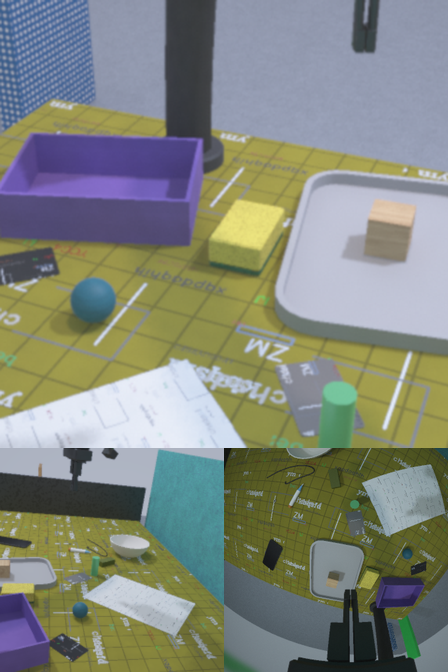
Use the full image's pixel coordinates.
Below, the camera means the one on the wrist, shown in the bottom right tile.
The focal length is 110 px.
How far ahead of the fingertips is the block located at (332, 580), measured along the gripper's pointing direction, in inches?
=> 9.9 inches
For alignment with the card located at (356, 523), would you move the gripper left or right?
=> right
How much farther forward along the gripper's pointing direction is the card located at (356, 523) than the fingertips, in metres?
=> 0.293 metres
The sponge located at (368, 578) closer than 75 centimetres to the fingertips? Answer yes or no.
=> yes
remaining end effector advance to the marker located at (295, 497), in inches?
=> 11.2 inches
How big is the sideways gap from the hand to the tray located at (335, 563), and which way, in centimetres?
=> left 5.9 centimetres
